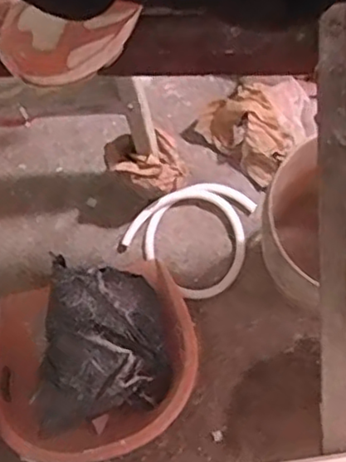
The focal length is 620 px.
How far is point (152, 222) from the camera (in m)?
1.381
